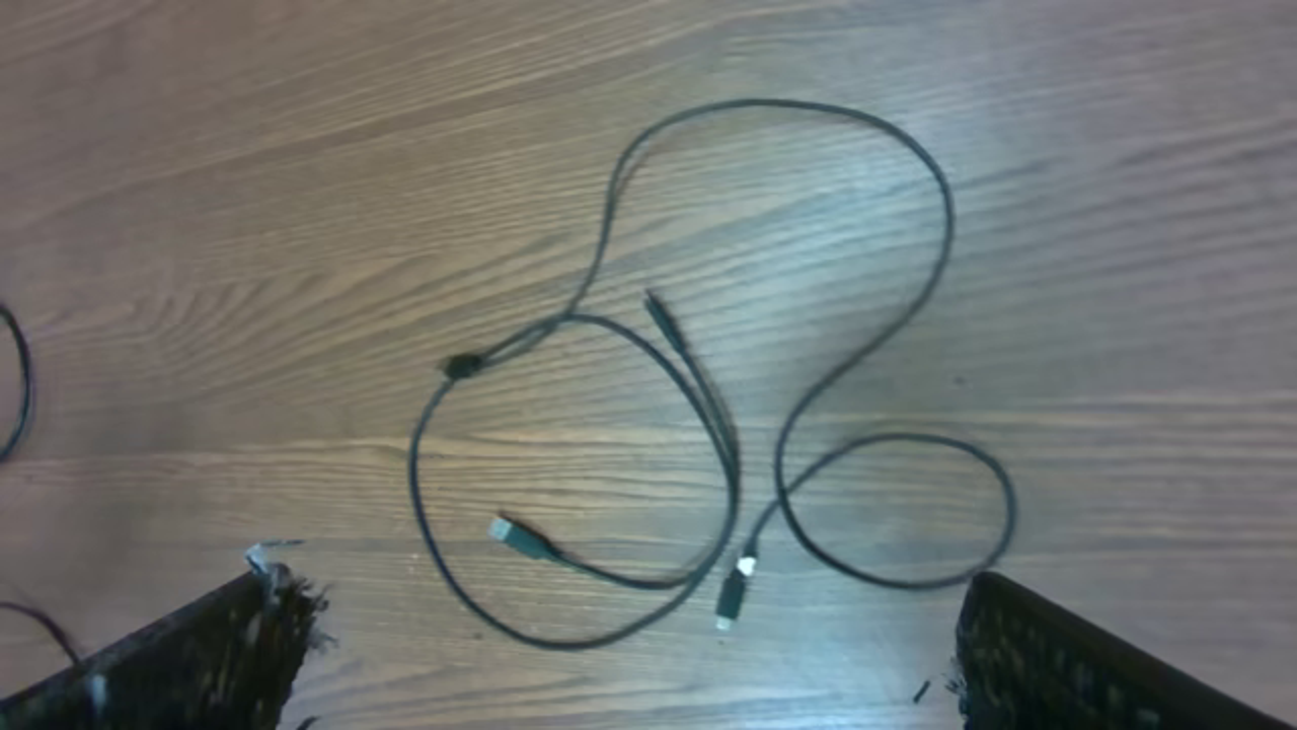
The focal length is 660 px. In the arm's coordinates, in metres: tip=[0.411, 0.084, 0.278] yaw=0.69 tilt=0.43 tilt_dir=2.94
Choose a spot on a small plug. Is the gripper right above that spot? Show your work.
Small plug: pixel (511, 530)
Spot straight below the gripper: (787, 376)
Gap right in the picture ≈ -0.170 m
Gap up in the picture ≈ -0.106 m
Picture right, in the arm's axes = (cos(yaw), sin(yaw)) = (cos(0.69), sin(0.69)) = (0.771, 0.637)
Picture up, in the arm's axes = (-sin(yaw), cos(yaw)) = (-0.637, 0.771)
Move = gap right * picture right + gap up * picture up = -0.170 * (0.771, 0.637) + (-0.106) * (-0.637, 0.771) = (-0.064, -0.190) m
Goal = tip + move = (0.411, 0.084) + (-0.064, -0.190) = (0.347, -0.106) m
Length of the move = sqrt((-0.064)^2 + (-0.190)^2) = 0.200 m
Lined up (within 0.02 m)? 0.200 >= 0.02, so no
